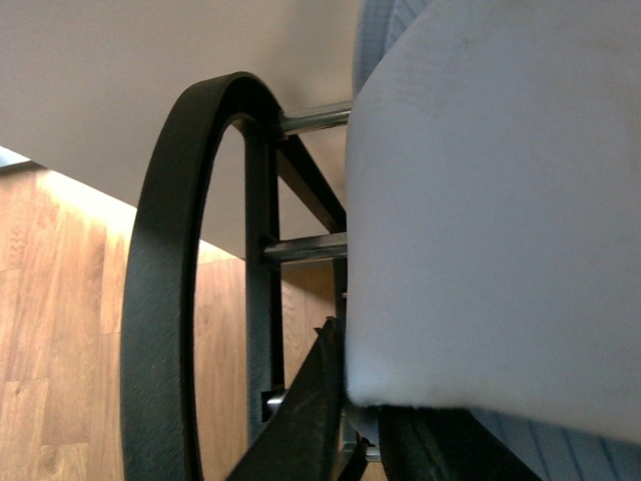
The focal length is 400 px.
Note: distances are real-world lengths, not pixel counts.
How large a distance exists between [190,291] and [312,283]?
0.569 m

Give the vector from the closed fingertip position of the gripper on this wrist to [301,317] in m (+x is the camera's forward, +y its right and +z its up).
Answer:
(0.544, -0.037, -0.093)

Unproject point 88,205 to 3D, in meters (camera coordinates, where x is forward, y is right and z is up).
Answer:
(0.840, -0.489, 0.085)

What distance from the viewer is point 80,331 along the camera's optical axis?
0.761 meters

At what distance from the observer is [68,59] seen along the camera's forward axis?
19.6 cm

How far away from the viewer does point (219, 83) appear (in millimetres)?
124

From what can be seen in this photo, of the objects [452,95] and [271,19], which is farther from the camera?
[271,19]

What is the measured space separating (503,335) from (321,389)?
0.032m

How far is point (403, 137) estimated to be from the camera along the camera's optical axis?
84 mm

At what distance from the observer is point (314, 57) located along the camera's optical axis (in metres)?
0.208

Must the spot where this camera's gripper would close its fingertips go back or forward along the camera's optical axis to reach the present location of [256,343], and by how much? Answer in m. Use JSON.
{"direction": "forward", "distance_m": 0.050}

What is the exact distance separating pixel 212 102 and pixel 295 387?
0.277 ft

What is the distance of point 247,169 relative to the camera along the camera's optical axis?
16.5 centimetres

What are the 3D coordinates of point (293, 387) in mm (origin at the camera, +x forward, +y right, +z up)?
(71, -5, -25)

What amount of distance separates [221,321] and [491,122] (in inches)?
26.15

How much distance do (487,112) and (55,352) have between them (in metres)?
0.906

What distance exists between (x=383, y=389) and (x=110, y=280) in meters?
0.821

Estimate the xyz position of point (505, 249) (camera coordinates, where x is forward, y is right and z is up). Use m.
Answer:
(0.066, 0.031, 0.000)

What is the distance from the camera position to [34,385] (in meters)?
0.758

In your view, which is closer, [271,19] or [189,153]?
[189,153]

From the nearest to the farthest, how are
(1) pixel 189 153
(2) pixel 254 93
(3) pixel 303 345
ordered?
(1) pixel 189 153 < (2) pixel 254 93 < (3) pixel 303 345

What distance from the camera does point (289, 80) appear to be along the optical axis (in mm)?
223

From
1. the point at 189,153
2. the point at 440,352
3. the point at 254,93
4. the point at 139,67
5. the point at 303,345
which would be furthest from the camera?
the point at 303,345

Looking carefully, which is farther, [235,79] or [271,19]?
[271,19]

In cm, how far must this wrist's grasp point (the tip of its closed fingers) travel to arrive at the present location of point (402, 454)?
3.9

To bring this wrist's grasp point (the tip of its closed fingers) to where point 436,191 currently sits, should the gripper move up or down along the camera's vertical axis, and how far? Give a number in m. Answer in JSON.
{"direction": "up", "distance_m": 0.031}

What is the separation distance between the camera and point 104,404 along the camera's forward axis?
706mm
